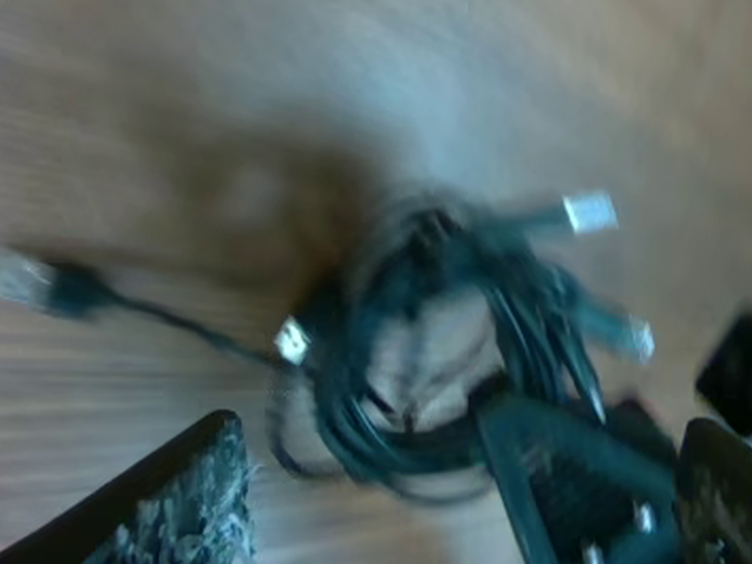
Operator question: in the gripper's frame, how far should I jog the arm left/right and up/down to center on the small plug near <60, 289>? 0.122 m left; 0.040 m down
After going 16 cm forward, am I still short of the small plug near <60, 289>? no
